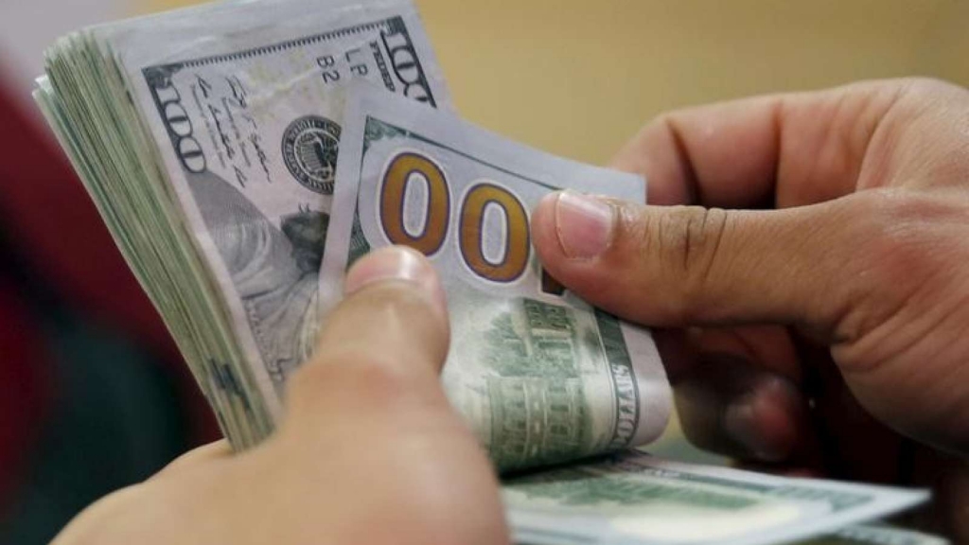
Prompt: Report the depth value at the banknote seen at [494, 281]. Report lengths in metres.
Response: Approx. 0.335 metres

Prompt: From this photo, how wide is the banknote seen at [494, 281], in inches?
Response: Approx. 2.8 inches

